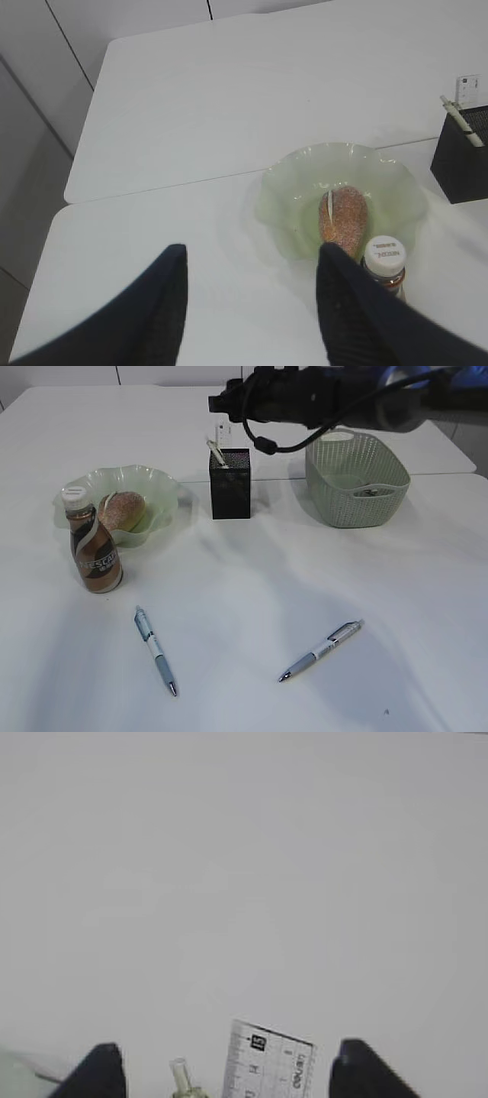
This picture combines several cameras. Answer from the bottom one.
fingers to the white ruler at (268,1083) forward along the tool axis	7.7 cm
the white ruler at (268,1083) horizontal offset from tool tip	right 1.6 cm
